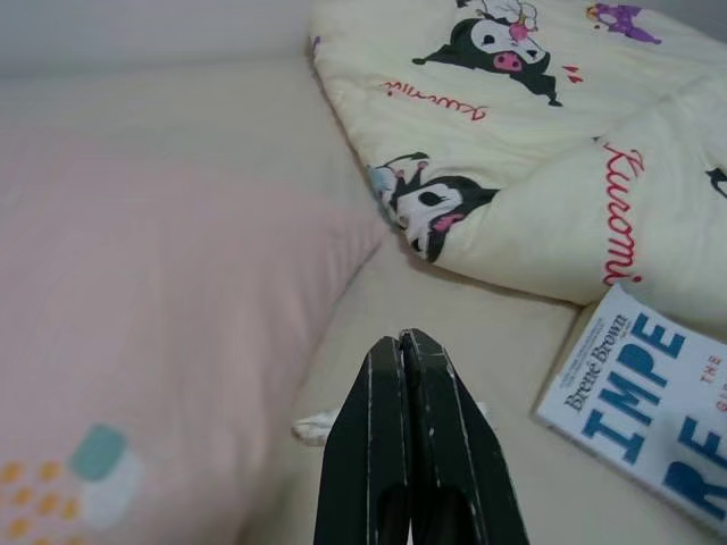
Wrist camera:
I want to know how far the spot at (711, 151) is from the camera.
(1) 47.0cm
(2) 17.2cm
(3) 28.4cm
1
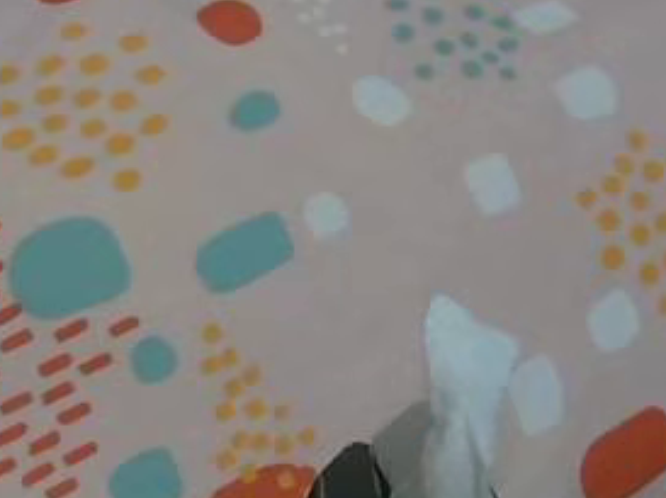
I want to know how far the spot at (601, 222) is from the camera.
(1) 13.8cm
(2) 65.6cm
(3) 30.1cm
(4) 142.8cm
3
